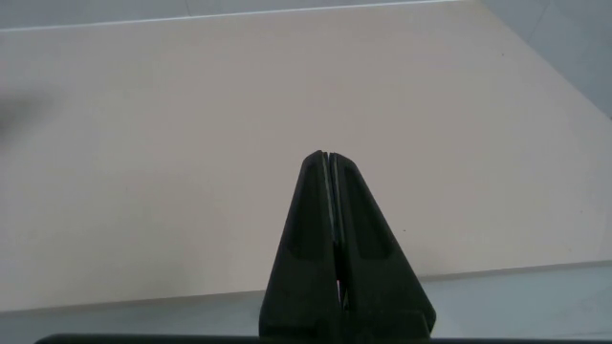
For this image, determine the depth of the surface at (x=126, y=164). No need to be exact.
around 40 cm

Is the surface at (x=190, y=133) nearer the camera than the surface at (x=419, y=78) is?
yes

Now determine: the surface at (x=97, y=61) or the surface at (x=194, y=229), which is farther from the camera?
the surface at (x=97, y=61)

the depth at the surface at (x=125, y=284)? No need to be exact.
around 30 cm

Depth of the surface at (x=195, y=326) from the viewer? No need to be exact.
around 29 cm

